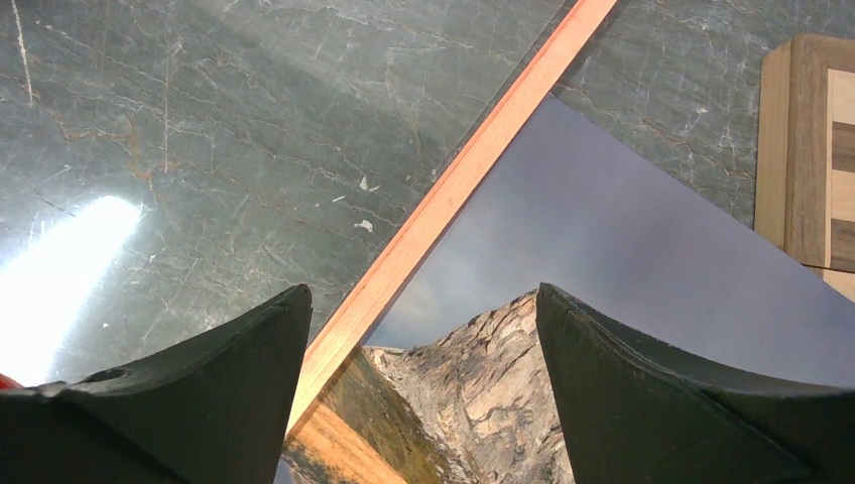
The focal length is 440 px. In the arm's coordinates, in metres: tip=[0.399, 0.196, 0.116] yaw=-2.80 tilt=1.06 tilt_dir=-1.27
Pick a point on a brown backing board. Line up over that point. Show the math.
Brown backing board: pixel (369, 297)
Spot straight below the gripper: (412, 303)
Gap right in the image ≈ -0.023 m
Gap up in the image ≈ 0.003 m
Image right, in the arm's axes = (cos(yaw), sin(yaw)) = (cos(-2.80), sin(-2.80)) = (-0.942, -0.335)
Image up, in the arm's axes = (-sin(yaw), cos(yaw)) = (0.335, -0.942)
Move = gap right × image right + gap up × image up = -0.023 × (-0.942, -0.335) + 0.003 × (0.335, -0.942) = (0.023, 0.005) m
Goal = tip + move = (0.399, 0.196) + (0.023, 0.005) = (0.422, 0.201) m
Distance to move = √(0.023² + 0.005²) = 0.024 m
Lined up before the move (within 0.02 m)? 0.024 ≥ 0.02, so no
